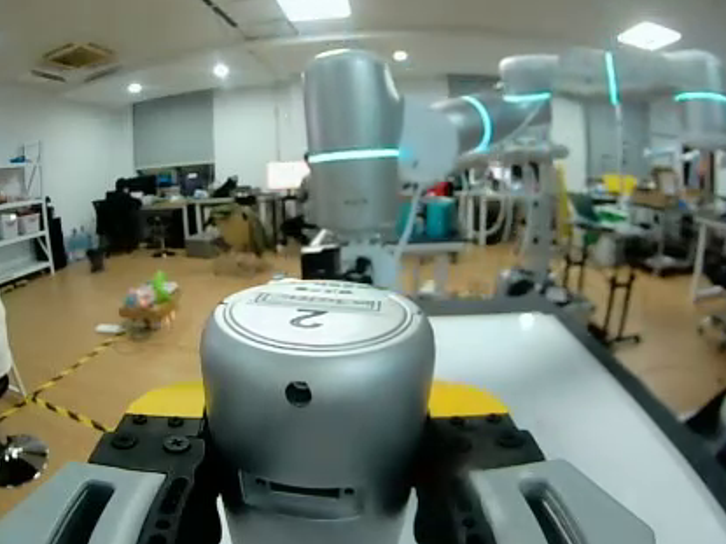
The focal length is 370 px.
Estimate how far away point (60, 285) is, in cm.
334.6
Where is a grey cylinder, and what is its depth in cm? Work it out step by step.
Position in the image: (352, 100)
Edge pixels: (354, 51), (354, 237)
Size in pixels = 237 - 51 = 186 px
Physical size ≈ 19.3 cm
Distance = focal length · physical size / size in pixels = 370 · 19.3 / 186 = 38.4 cm
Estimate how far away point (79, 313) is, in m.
2.632
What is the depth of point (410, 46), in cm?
391.9
